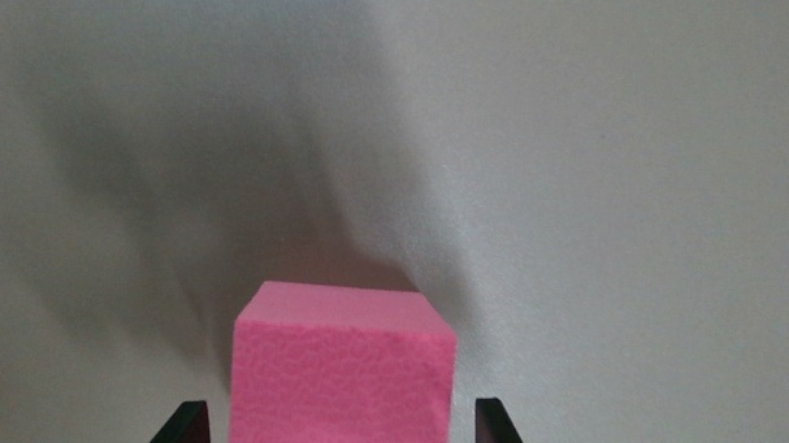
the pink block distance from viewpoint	12.8 centimetres
